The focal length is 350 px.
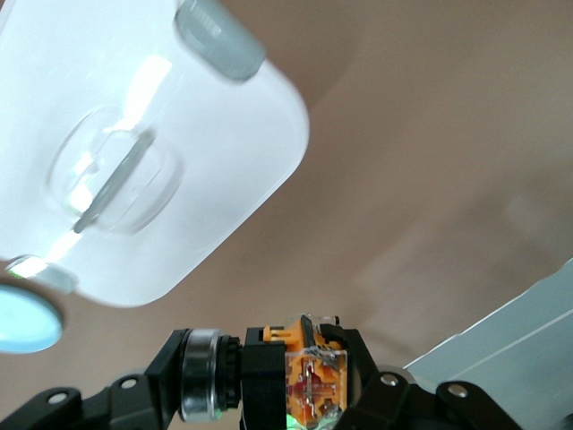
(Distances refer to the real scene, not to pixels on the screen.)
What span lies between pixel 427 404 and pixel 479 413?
1.6cm

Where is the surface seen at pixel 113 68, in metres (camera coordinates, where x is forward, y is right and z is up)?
(0.255, -0.130, 0.110)

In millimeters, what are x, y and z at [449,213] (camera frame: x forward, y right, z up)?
(556, 260, 4)

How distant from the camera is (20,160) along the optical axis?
0.954ft

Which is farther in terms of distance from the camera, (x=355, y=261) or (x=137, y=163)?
(x=355, y=261)

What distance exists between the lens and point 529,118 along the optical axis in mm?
473

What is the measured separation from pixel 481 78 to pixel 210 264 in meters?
0.478

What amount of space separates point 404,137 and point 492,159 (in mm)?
142

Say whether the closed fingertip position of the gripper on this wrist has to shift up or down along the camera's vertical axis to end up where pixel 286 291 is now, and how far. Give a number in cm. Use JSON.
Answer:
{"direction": "down", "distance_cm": 7.8}

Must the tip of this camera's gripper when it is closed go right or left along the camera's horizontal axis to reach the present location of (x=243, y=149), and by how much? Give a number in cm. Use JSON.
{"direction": "left", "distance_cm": 2.9}

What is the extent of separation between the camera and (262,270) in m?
0.601

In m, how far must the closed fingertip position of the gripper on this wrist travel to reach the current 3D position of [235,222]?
0.197

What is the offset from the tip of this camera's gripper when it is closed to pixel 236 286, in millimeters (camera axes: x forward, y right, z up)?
(458, -82, -65)

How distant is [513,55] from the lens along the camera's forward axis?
0.421 meters

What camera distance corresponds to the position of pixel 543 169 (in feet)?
1.698

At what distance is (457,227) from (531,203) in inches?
4.68

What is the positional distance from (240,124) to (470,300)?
0.625 meters

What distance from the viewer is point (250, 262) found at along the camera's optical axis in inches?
23.14

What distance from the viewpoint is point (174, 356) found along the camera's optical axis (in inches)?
5.23

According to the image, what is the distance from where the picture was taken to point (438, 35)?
0.403 meters

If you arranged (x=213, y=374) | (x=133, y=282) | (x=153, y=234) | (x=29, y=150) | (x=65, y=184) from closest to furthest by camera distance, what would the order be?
(x=213, y=374)
(x=29, y=150)
(x=65, y=184)
(x=153, y=234)
(x=133, y=282)

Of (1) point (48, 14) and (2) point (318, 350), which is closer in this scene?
(2) point (318, 350)

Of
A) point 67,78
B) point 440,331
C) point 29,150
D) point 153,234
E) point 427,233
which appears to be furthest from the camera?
point 440,331

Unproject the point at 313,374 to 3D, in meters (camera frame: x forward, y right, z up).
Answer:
(0.131, 0.010, -0.060)

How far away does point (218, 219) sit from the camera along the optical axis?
13.60 inches

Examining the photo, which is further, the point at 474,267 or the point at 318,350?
the point at 474,267
